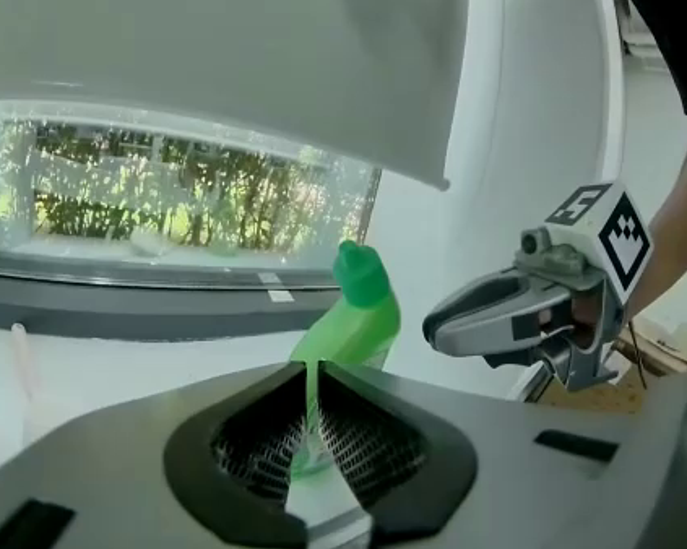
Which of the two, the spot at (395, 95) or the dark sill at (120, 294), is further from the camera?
The dark sill at (120, 294).
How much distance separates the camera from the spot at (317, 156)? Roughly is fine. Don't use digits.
Nineteen inches.
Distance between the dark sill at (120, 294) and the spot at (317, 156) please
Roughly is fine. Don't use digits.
Eighteen inches.
